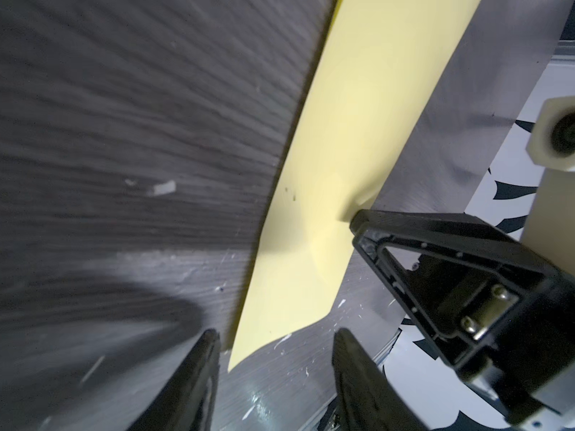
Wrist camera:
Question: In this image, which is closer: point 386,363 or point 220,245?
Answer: It's point 220,245.

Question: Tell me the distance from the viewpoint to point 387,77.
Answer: Roughly 10.8cm.

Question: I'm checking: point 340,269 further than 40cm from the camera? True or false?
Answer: false

